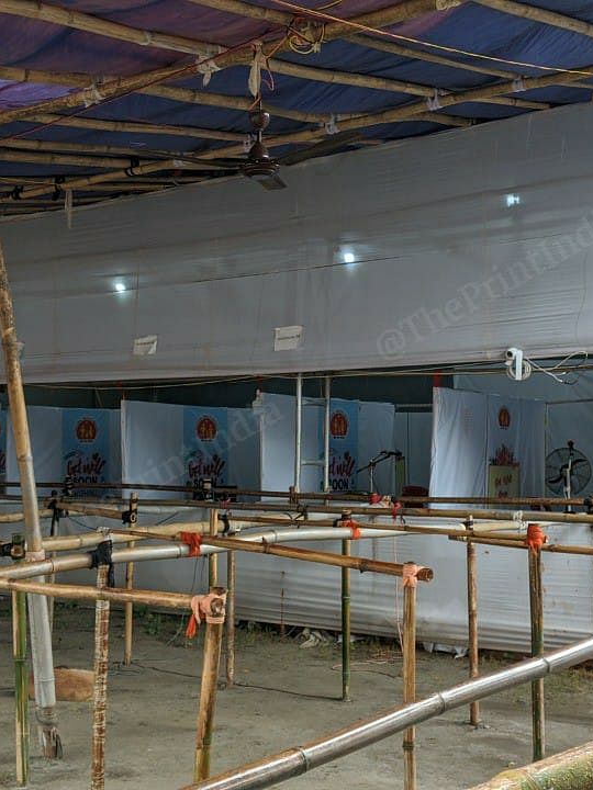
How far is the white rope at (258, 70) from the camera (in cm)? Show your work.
Edges: (261, 43), (253, 98)
Actual size ~ 32.5 cm
Apparent size = sqrt((261 - 253)**2 + (98 - 43)**2) = 56 px
Focal length ~ 1050 px
Distance = focal length * actual size / apparent size = 1050 * 32.5 / 56 = 609.4 cm
